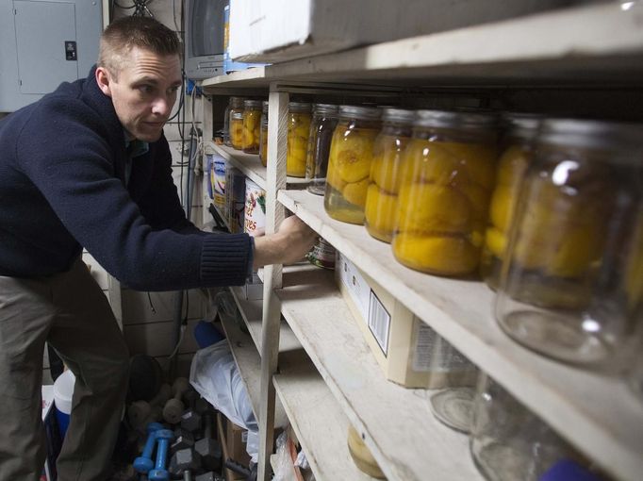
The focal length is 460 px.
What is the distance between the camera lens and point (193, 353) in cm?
280

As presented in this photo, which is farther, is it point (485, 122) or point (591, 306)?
point (485, 122)

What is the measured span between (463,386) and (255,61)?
63 centimetres

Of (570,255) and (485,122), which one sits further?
(485,122)

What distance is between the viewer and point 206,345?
2.20 m

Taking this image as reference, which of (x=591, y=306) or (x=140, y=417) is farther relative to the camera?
(x=140, y=417)

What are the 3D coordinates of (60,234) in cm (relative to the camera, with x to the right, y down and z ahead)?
(-81, -2, 141)

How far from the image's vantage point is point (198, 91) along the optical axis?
241 centimetres

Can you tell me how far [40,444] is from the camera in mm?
1616

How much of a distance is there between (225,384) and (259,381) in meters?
0.40

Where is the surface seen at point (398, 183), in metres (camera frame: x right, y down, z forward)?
(0.10, -0.07, 0.59)

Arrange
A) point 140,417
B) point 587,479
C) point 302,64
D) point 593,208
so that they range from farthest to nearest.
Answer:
point 140,417, point 302,64, point 587,479, point 593,208

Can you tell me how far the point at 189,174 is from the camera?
8.11ft

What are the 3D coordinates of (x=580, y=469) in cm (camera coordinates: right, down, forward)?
(24, 21, 43)

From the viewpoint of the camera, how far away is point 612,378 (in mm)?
313

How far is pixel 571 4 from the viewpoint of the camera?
1.62 feet

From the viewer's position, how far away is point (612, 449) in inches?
10.0

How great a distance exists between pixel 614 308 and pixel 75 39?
93.7 inches

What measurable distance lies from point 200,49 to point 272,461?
1686 mm

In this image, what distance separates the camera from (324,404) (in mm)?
963

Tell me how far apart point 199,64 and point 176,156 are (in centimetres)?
67

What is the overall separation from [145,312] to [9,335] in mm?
1137

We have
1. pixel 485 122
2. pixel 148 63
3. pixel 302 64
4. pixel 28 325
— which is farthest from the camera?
pixel 28 325
